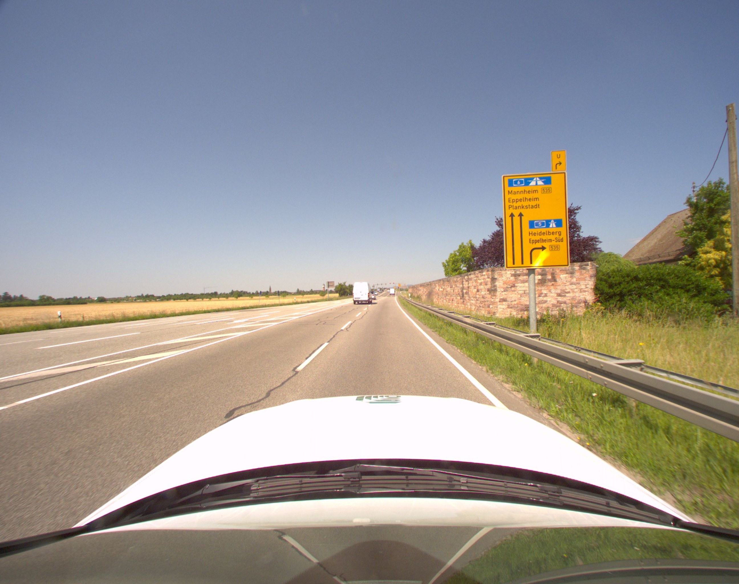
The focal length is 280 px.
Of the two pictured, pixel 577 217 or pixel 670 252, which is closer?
pixel 577 217

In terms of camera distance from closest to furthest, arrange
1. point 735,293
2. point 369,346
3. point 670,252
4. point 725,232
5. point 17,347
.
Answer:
point 369,346 < point 17,347 < point 735,293 < point 725,232 < point 670,252

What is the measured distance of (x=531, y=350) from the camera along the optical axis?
4.54 meters

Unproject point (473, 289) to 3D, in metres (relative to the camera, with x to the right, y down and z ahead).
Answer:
(5.36, -0.07, 14.95)

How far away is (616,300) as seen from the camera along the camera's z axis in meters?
11.0

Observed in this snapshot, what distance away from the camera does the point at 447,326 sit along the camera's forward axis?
415 inches

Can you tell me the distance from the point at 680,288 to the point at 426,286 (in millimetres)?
19851

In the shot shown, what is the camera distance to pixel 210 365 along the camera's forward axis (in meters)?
5.81

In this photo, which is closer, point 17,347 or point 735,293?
point 17,347

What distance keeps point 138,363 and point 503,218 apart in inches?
407

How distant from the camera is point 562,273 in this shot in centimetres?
1173

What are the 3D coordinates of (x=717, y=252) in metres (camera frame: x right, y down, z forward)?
(13.05, -1.41, 10.51)

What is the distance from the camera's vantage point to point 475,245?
22.5 meters

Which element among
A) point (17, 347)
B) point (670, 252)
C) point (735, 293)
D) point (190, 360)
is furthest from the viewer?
point (670, 252)

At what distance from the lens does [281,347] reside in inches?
304

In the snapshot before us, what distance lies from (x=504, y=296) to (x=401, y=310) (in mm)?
11191

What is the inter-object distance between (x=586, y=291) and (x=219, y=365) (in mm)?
13436

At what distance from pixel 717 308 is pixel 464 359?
11.3 m

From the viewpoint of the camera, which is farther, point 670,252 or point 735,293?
point 670,252

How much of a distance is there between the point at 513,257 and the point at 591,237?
39.8ft

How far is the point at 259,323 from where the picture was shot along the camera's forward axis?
13.8 metres

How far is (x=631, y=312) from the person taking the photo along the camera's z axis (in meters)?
10.3

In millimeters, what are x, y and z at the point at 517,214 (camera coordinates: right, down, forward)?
(4441, -2319, 8600)
